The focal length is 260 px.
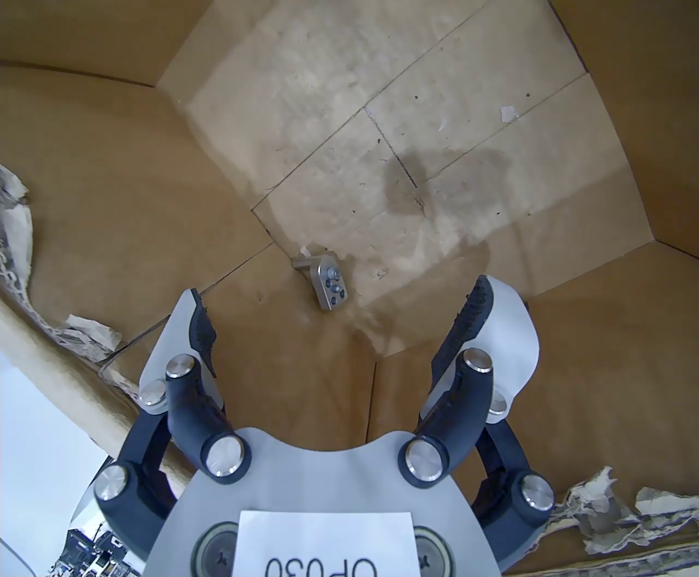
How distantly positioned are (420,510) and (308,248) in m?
0.485

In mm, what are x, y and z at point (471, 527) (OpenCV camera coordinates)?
(39, 70, 68)

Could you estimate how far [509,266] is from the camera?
0.450m

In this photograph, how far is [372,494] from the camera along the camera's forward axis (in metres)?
0.074

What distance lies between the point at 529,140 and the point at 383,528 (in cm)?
48.8

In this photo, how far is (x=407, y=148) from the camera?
411mm

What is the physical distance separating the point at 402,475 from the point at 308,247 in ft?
1.561

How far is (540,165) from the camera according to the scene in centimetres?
37.3

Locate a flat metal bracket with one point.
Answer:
(327, 284)

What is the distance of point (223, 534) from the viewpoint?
68mm

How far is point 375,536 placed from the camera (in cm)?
6.6

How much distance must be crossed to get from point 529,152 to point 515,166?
26 mm

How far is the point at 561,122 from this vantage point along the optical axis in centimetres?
34.2

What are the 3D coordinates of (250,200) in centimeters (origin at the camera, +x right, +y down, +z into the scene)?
(-16.4, -15.5, 51.1)

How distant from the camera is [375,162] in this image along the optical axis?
0.432 m
